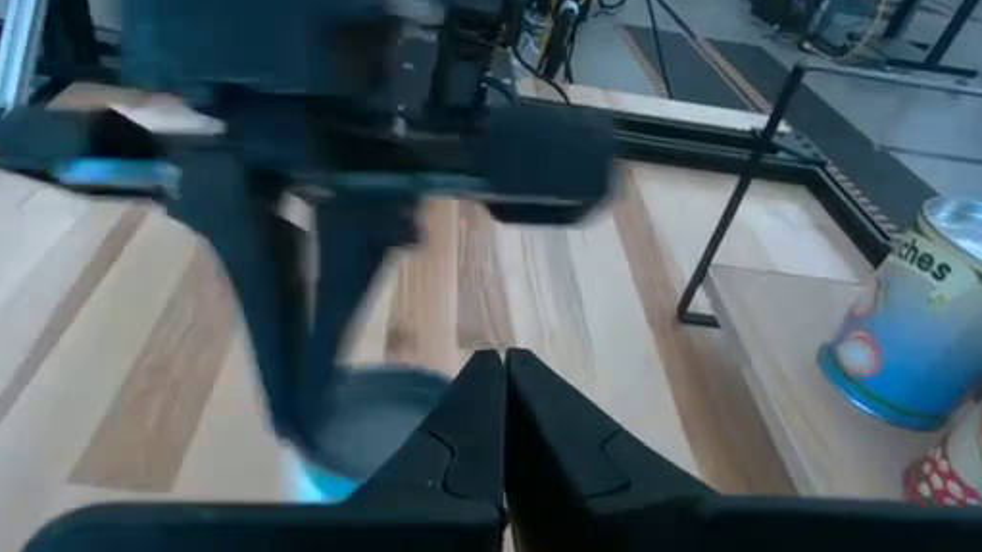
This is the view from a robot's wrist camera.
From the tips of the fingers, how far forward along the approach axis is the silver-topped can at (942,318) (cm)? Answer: 17.2
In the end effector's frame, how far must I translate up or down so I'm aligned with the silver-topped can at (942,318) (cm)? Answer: down by 6.6
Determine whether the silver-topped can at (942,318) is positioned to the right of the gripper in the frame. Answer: yes
